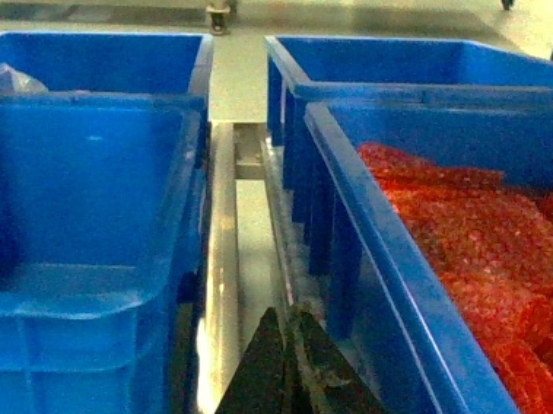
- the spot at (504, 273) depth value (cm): 41
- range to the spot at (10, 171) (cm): 51
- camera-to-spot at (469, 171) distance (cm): 53
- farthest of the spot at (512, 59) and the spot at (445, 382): spot at (512, 59)
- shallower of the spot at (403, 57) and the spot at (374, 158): spot at (374, 158)
